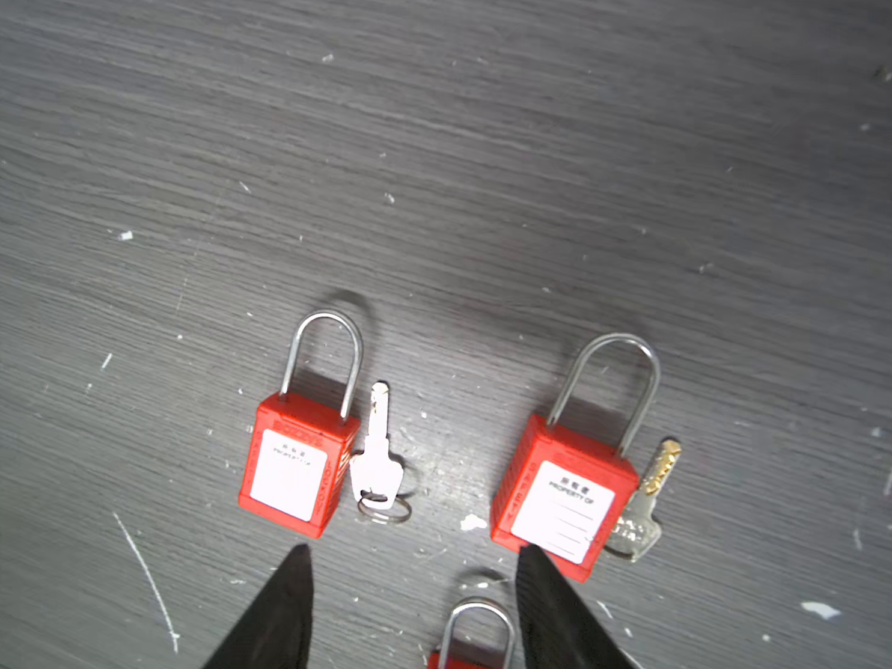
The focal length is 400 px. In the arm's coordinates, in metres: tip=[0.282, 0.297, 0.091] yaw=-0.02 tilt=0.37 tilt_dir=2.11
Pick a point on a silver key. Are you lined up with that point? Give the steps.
Silver key: pixel (378, 462)
Going straight down, the gripper lands at: (453, 430)
Gap right in the image ≈ -0.032 m
Gap up in the image ≈ -0.016 m
Image right, in the arm's axes = (cos(yaw), sin(yaw)) = (cos(-0.02), sin(-0.02)) = (1.000, -0.020)
Image up, in the arm's axes = (-sin(yaw), cos(yaw)) = (0.020, 1.000)
Move = gap right × image right + gap up × image up = -0.032 × (1.000, -0.020) + (-0.016) × (0.020, 1.000) = (-0.032, -0.015) m
Goal = tip + move = (0.282, 0.297) + (-0.032, -0.015) = (0.250, 0.282) m
Length of the move = √((-0.032)² + (-0.015)²) = 0.035 m
Lined up (within 0.02 m)? 0.035 ≥ 0.02, so no
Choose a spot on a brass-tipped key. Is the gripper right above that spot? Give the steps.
Brass-tipped key: pixel (644, 505)
Going straight down, the gripper lands at: (453, 430)
Gap right in the image ≈ 0.078 m
Gap up in the image ≈ -0.024 m
Image right, in the arm's axes = (cos(yaw), sin(yaw)) = (cos(-0.02), sin(-0.02)) = (1.000, -0.020)
Image up, in the arm's axes = (-sin(yaw), cos(yaw)) = (0.020, 1.000)
Move = gap right × image right + gap up × image up = 0.078 × (1.000, -0.020) + (-0.024) × (0.020, 1.000) = (0.078, -0.026) m
Goal = tip + move = (0.282, 0.297) + (0.078, -0.026) = (0.360, 0.271) m
Length of the move = √(0.078² + (-0.026)²) = 0.082 m
Lined up (within 0.02 m)? 0.082 ≥ 0.02, so no
